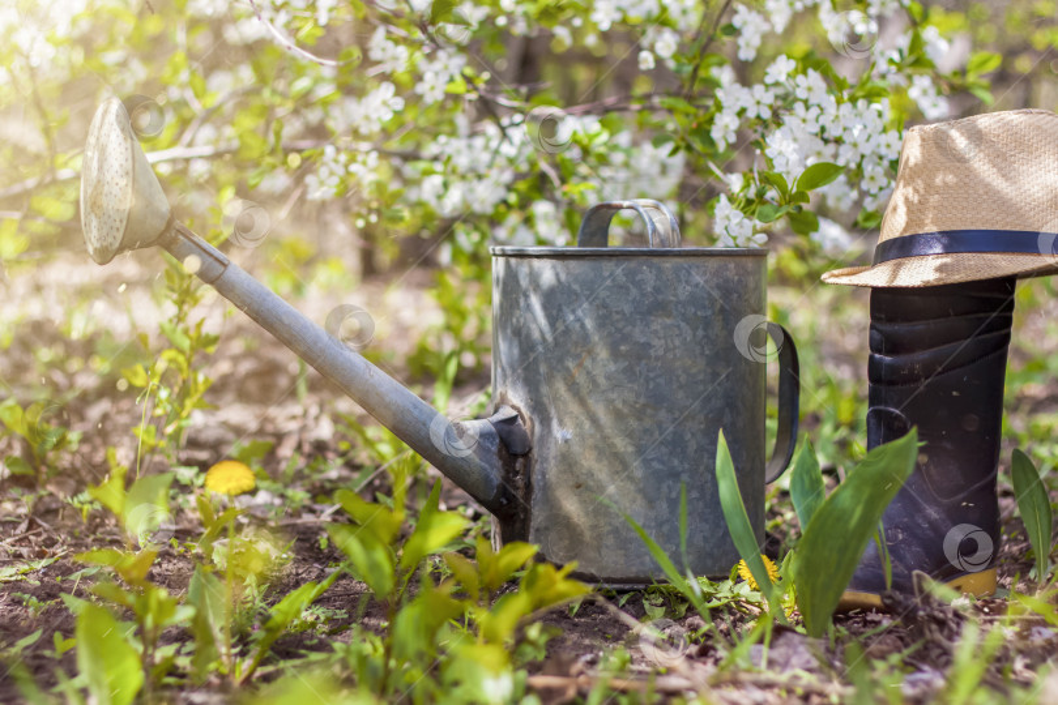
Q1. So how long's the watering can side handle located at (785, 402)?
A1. 13.5 centimetres.

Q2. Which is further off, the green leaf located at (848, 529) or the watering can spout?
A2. The watering can spout.

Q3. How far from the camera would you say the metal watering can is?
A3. 102.2 centimetres.

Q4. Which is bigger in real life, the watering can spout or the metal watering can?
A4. The metal watering can.

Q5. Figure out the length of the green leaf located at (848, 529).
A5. 15.0 centimetres.

